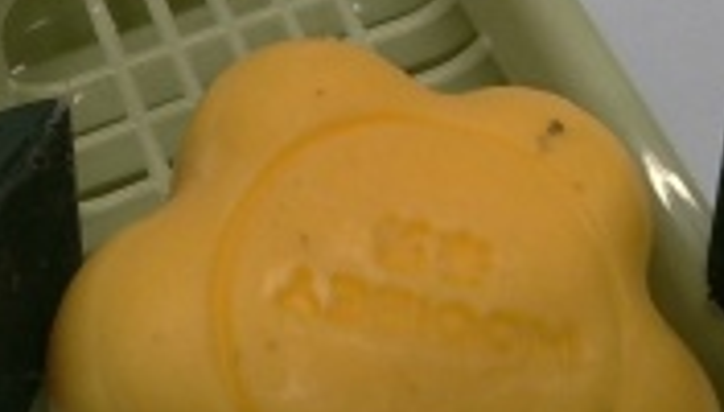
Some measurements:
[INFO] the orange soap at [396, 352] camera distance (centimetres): 6.7
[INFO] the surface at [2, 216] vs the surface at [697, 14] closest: surface at [2, 216]
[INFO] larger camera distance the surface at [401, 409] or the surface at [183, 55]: surface at [183, 55]
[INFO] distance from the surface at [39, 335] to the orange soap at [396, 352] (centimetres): 3.4
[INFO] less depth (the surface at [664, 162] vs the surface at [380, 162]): surface at [380, 162]
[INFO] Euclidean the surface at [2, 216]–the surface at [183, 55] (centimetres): 6.1
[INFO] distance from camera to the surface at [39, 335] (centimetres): 8.0
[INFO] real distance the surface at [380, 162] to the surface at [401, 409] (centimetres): 1.9
